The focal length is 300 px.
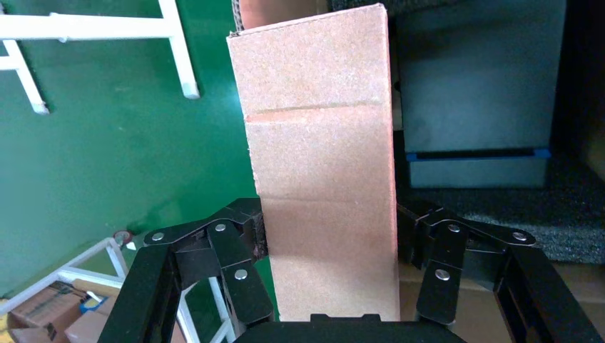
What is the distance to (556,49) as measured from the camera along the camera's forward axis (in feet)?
1.261

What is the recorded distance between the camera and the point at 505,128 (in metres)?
0.432

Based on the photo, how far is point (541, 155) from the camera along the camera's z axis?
0.424 metres

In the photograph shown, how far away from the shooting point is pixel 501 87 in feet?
1.362

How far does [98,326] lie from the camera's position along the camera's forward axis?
3.593 ft

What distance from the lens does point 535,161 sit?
0.424 meters

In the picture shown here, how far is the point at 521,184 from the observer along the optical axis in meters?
0.430

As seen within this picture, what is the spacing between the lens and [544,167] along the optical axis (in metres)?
0.421

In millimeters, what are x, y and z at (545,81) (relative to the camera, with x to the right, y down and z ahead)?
(316, -114, 399)

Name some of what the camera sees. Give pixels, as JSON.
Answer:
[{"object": "small cardboard box", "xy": [320, 179]}]
